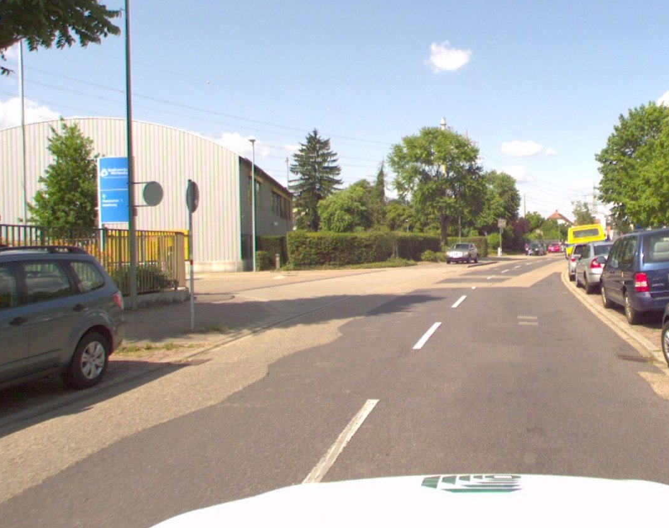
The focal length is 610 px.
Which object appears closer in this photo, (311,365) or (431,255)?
(311,365)

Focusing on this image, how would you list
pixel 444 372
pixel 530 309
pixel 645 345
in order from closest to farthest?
pixel 444 372
pixel 645 345
pixel 530 309

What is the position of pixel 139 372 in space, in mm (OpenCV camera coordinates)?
(-2440, 1399, 8824)

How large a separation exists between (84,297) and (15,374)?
1194 mm

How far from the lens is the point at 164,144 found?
4038cm

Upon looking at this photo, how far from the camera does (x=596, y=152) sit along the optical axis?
48531 mm

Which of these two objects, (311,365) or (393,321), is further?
(393,321)

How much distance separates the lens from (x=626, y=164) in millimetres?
39608

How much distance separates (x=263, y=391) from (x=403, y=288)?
45.3 ft

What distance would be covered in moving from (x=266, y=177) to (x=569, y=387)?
46.6 meters

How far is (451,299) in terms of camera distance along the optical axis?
1552 cm

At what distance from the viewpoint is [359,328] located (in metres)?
11.1

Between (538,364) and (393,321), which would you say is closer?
(538,364)

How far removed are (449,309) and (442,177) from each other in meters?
40.9

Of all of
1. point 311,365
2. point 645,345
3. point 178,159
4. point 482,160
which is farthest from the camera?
point 482,160

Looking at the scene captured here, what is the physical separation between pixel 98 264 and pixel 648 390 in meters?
6.86

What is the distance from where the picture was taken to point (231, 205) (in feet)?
132

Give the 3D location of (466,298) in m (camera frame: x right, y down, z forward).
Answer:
(3.56, 0.91, 15.93)

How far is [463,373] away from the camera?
22.6 feet

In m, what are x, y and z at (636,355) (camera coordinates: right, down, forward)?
(4.28, 1.30, 8.05)

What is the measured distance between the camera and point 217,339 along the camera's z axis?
445 inches

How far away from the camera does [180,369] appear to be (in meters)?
8.59

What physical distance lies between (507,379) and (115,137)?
38.2 meters
